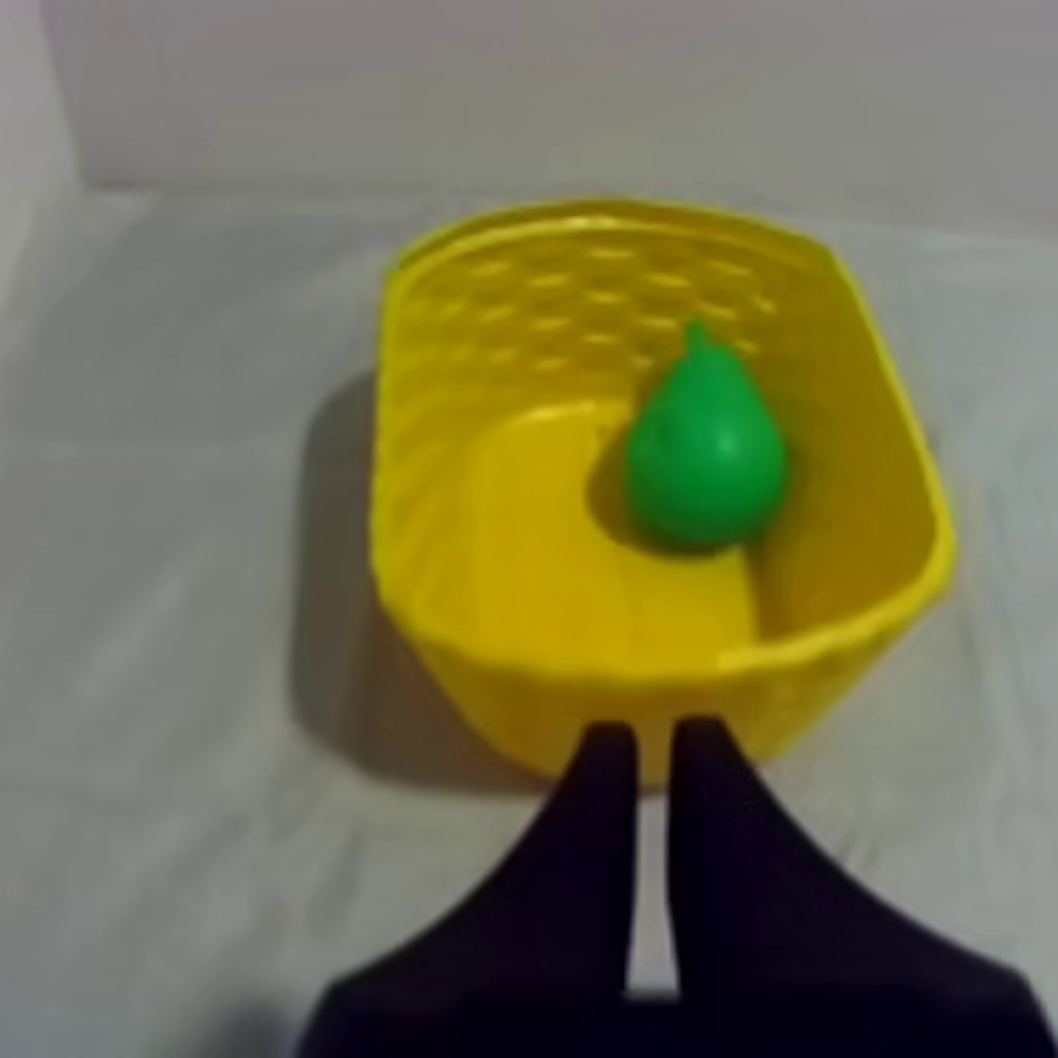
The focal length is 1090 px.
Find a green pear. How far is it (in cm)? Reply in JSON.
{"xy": [707, 454], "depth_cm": 45.0}
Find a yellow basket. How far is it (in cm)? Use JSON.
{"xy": [575, 628], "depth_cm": 45.0}
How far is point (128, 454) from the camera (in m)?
0.50
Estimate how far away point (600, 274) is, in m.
0.48
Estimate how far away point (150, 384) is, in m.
0.53
